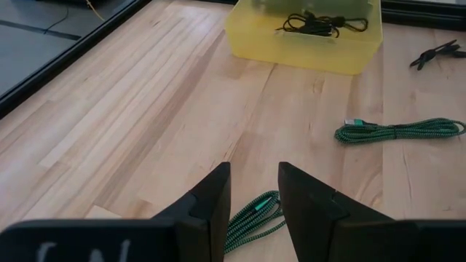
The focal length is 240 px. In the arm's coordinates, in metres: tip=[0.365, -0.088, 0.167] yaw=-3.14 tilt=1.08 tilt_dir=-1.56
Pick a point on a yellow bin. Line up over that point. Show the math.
Yellow bin: at (340, 54)
Where the gripper would land: below the image
Gap right in the image: about 0.159 m
Gap up in the image: about 0.292 m
Image right, in the arm's axes = (cos(yaw), sin(yaw)) = (cos(-3.14), sin(-3.14)) = (-1.000, -0.002)
Image up, in the arm's axes = (-sin(yaw), cos(yaw)) = (0.002, -1.000)
Move = gap right * image right + gap up * image up = 0.159 * (-1.000, -0.002) + 0.292 * (0.002, -1.000) = (-0.158, -0.292) m
Goal = tip + move = (0.365, -0.088) + (-0.158, -0.292) = (0.207, -0.380) m
Distance to move = sqrt((-0.158)^2 + (-0.292)^2) = 0.332 m
Lined up before the move (within 0.02 m)? 0.332 >= 0.02, so no
